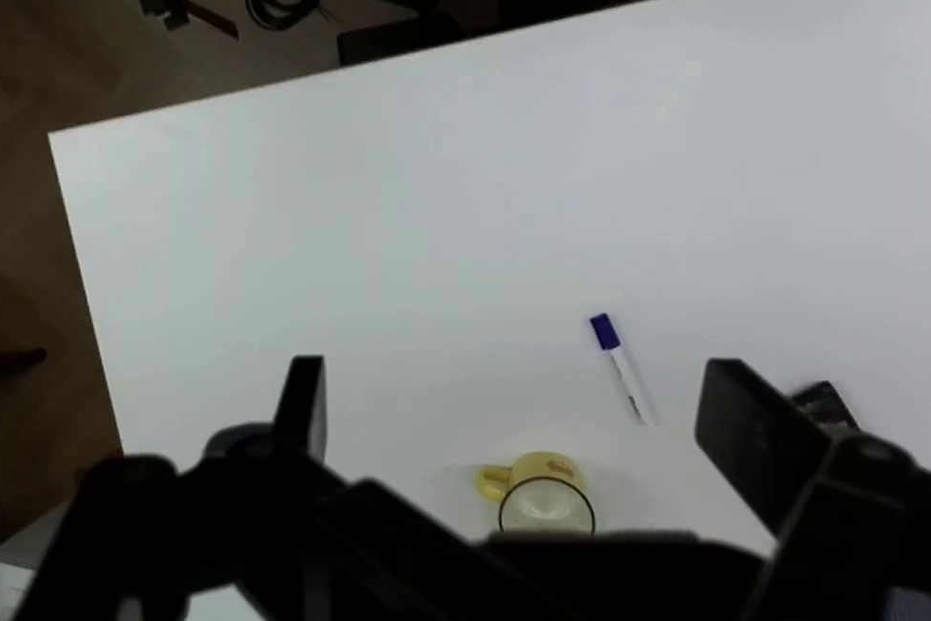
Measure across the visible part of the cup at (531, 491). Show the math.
Actual size: about 11.2 cm
Edges: (478, 490), (585, 492)
Size in the image = sqrt((585 - 478)^2 + (492 - 490)^2) = 107 px
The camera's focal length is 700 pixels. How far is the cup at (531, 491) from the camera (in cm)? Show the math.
Distance = focal length * actual size / size in the image = 700 * 11.2 / 107 = 73.3 cm
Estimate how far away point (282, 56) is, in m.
1.621
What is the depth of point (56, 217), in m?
1.811
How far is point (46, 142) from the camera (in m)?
1.780
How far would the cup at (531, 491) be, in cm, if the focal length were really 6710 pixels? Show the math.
Distance = focal length * actual size / size in the image = 6710 * 11.2 / 107 = 702.4 cm
